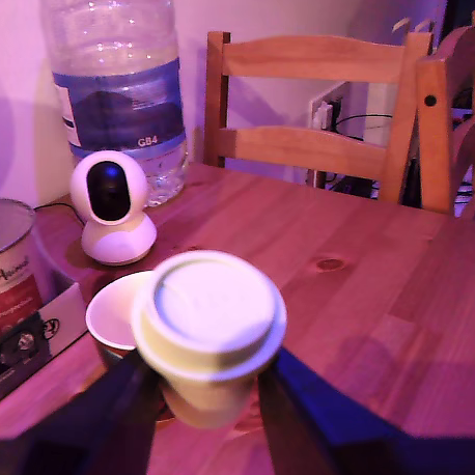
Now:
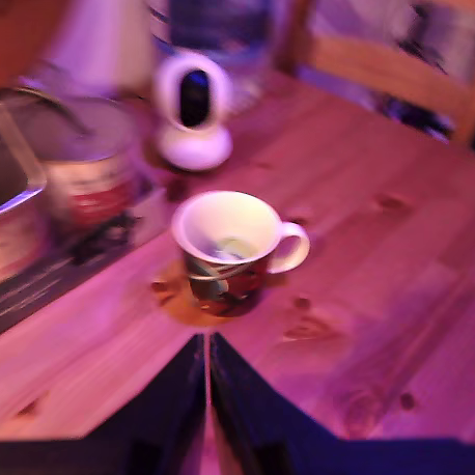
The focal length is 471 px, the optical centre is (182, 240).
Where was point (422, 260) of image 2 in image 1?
[374, 316]
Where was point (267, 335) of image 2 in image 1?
[212, 433]
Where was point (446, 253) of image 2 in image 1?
[397, 305]
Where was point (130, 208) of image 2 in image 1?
[35, 311]
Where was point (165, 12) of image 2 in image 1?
[72, 118]
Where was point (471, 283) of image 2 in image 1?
[431, 332]
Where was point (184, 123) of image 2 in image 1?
[102, 217]
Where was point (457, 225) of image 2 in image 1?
[403, 274]
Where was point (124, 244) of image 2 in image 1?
[36, 354]
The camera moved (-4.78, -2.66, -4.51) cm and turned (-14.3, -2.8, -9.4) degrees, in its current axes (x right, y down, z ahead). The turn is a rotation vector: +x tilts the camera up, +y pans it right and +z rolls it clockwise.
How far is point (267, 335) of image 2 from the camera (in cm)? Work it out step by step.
Same point in image 1: (212, 433)
Lens distortion: small
With the camera's turn undone = (212, 433) rotated by (14.3, 2.8, 9.4) degrees = (212, 311)
Disparity in x = 212 - 267 = -55 px
Pixels from centre = 212 - 182 = 30 px
Depth = (focal length * move right - pixels from centre * move ahead) / disparity = (471 * (-4.78) - 30 * (-4.51)) / (-55) = (-2251.38 - (-135.3)) / (-55) = -2116.08 / (-55) = 38.5 cm
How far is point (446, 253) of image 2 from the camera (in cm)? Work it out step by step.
Same point in image 1: (397, 305)
Lens distortion: small
With the camera's turn undone = (397, 305) rotated by (14.3, 2.8, 9.4) degrees = (418, 224)
Disparity in y = 224 - 253 = -29 px
Pixels from centre = 224 - 240 = -16 px
Depth = (focal length * move down - pixels from centre * move ahead) / disparity = (471 * (-2.66) - (-16) * (-4.51)) / (-29) = (-1252.86 - 72.16) / (-29) = -1325.02 / (-29) = 45.7 cm
